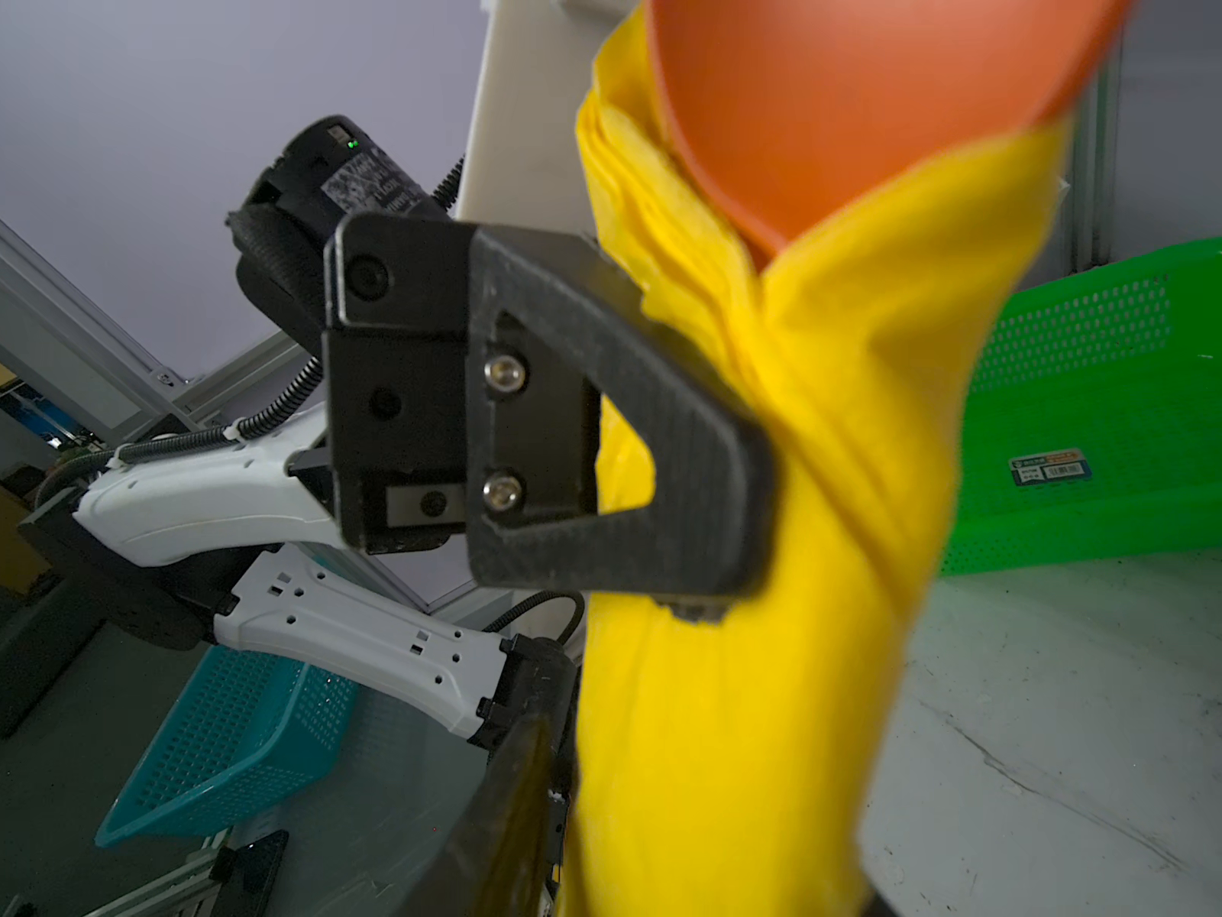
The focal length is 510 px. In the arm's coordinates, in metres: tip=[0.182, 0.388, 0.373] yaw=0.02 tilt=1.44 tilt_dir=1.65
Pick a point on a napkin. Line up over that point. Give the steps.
Napkin: at (741, 715)
Where the gripper would land: below the picture
Offset right in the picture ≈ 0.030 m
Offset up in the picture ≈ -0.020 m (measured parallel to the ground, though from here the point appears above the landing spot)
Picture right, in the arm's axes = (cos(yaw), sin(yaw)) = (cos(0.02), sin(0.02)) = (1.000, 0.020)
Picture up, in the arm's axes = (-sin(yaw), cos(yaw)) = (-0.020, 1.000)
Move = offset right × picture right + offset up × picture up = 0.030 × (1.000, 0.020) + (-0.020) × (-0.020, 1.000) = (0.030, -0.019) m
New position = tip + move = (0.182, 0.388) + (0.030, -0.019) = (0.212, 0.369) m
Length of the move = √(0.030² + (-0.019)²) = 0.036 m
Lined up already (within 0.02 m)? 0.036 ≥ 0.02, so no
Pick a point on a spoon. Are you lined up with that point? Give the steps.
Spoon: at (844, 96)
Where the gripper would land: below the picture
Offset right in the picture ≈ 0.059 m
Offset up in the picture ≈ 0.009 m
Picture right, in the arm's axes = (cos(yaw), sin(yaw)) = (cos(0.02), sin(0.02)) = (1.000, 0.020)
Picture up, in the arm's axes = (-sin(yaw), cos(yaw)) = (-0.020, 1.000)
Move = offset right × picture right + offset up × picture up = 0.059 × (1.000, 0.020) + 0.009 × (-0.020, 1.000) = (0.059, 0.010) m
New position = tip + move = (0.182, 0.388) + (0.059, 0.010) = (0.241, 0.398) m
Length of the move = √(0.059² + 0.010²) = 0.060 m
Lined up (within 0.02 m)? 0.060 ≥ 0.02, so no
